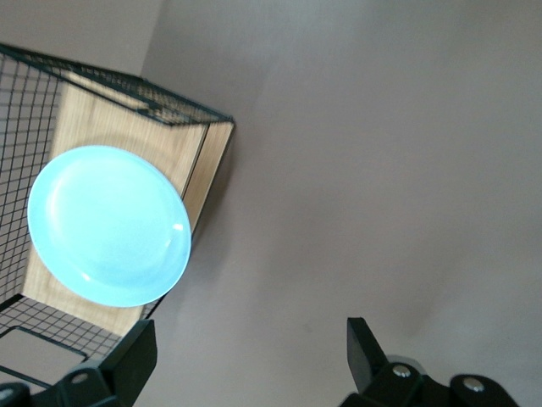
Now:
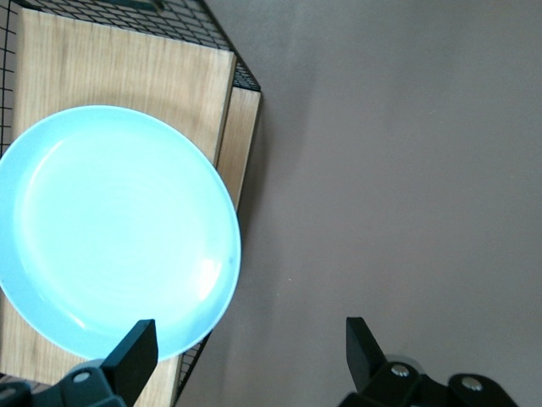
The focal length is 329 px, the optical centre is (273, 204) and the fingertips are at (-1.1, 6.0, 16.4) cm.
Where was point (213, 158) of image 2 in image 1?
[183, 187]
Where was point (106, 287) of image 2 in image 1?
[103, 255]
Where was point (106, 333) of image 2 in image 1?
[100, 283]
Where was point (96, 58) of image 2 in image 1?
[114, 112]
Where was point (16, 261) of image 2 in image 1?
[44, 229]
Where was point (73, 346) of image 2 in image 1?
[74, 287]
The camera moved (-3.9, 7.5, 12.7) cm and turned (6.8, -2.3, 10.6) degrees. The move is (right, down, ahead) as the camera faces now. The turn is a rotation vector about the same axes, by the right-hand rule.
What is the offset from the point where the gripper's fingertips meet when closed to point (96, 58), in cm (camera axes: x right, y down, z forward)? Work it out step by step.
In image 1: (114, 112)
Lens distortion: small
Corrected for the turn = (114, 112) rotated by (-6.8, 2.3, -10.6) degrees = (123, 182)
Shift in y = 182 - 58 = 124 px
Pixels from centre = 182 - 204 = -22 px
Depth = (focal length × move down - pixels from centre × move ahead) / shift = (329 × 7.5 - (-22) × 12.7) / 124 = (2467.5 - (-279.4)) / 124 = 2746.9 / 124 = 22.2 cm
Right of the camera ≈ -12.1 cm
Down from the camera ≈ -10.0 cm
Offset = (right, down, depth) - fingertips = (-12.1, -10.0, 22.2) - (-1.1, 6.0, 16.4) = (-11.0, -16.0, 5.8) cm
Between the fingers? no
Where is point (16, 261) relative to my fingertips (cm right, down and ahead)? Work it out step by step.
In image 1: (44, 229)
Lens distortion: small
Corrected for the turn = (44, 229) rotated by (-6.8, 2.3, -10.6) degrees = (70, 308)
Shift in x = 70 - 16 = 54 px
Pixels from centre = 70 - 273 = -203 px
Depth = (focal length × move right - pixels from centre × move ahead) / shift = (329 × (-3.9) - (-203) × 12.7) / 54 = (-1283.1 - (-2578.1)) / 54 = 1295 / 54 = 24.0 cm
Right of the camera ≈ -19.0 cm
Down from the camera ≈ 4.2 cm
Offset = (right, down, depth) - fingertips = (-19.0, 4.2, 24.0) - (-1.1, 6.0, 16.4) = (-17.9, -1.8, 7.6) cm
Between the fingers? no
